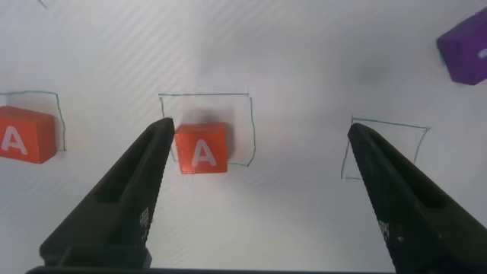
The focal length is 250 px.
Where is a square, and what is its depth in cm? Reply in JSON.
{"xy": [405, 135], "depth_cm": 16.3}
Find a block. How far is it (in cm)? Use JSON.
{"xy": [27, 141], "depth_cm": 15.0}
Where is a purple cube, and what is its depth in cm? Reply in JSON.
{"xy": [462, 43], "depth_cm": 12.8}
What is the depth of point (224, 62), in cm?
14.6
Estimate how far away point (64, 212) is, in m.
0.190
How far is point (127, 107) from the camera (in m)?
0.157
